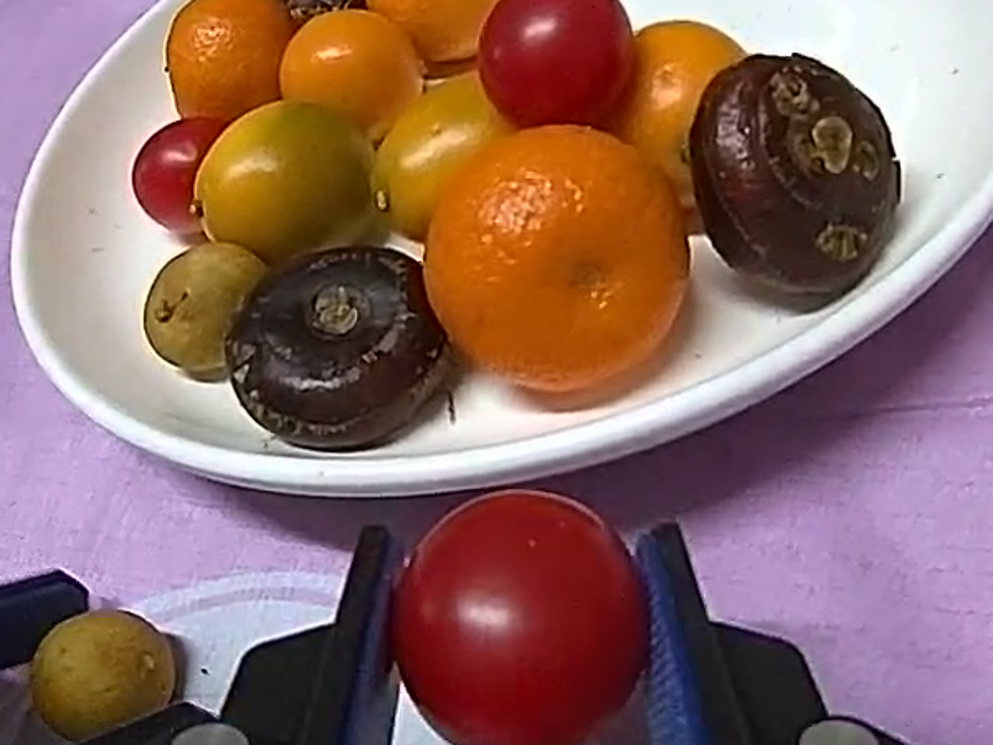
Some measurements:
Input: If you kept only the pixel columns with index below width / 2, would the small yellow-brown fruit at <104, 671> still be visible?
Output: yes
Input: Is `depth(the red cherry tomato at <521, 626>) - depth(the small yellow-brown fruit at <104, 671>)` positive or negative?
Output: negative
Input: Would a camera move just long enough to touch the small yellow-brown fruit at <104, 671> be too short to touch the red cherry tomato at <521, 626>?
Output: no
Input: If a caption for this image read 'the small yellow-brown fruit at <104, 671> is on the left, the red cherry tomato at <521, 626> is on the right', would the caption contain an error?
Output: no
